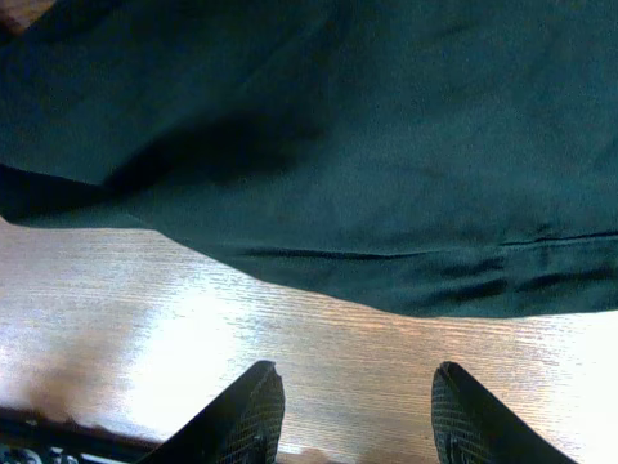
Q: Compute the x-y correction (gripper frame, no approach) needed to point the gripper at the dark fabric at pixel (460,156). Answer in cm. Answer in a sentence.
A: Go 4.6 centimetres right and 2.3 centimetres up.
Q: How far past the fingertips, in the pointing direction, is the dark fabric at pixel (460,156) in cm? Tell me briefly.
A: 11.3 centimetres from the fingertips.
